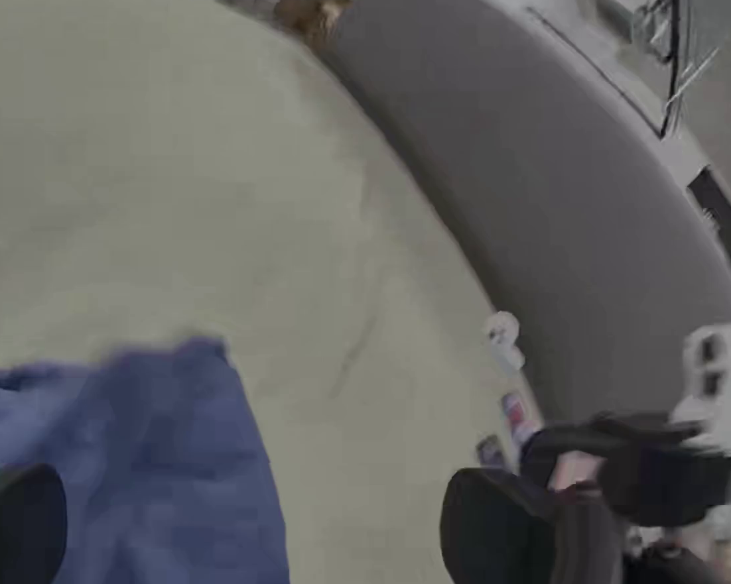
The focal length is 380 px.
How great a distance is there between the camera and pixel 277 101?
24.31 inches

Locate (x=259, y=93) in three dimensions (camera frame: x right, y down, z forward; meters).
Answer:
(-0.167, -0.348, 0.580)

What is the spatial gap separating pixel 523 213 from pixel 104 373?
810 millimetres

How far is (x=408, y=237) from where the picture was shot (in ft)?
2.154

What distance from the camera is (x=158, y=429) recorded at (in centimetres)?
17.7

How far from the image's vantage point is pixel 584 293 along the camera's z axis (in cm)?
70.0

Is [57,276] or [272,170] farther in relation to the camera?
[272,170]

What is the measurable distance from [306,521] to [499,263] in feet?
2.305

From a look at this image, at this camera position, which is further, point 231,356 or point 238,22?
point 238,22

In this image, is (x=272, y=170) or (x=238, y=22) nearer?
(x=272, y=170)

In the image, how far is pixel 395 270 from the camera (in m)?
0.537

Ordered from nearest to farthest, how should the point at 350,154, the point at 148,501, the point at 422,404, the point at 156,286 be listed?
the point at 148,501 → the point at 156,286 → the point at 422,404 → the point at 350,154

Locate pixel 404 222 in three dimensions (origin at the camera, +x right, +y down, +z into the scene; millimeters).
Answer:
(73, -125, 685)

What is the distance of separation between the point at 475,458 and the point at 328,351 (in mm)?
257

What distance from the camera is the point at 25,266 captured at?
0.163 metres

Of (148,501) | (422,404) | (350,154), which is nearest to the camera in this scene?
(148,501)

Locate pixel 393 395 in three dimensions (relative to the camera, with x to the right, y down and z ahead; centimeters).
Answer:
(3.2, 10.4, 37.9)

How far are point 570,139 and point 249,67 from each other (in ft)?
2.217

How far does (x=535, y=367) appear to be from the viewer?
2.461 feet

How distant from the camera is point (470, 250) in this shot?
0.852 m

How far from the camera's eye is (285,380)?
0.281m

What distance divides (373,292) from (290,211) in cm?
13.8

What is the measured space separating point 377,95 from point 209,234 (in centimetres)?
90.3
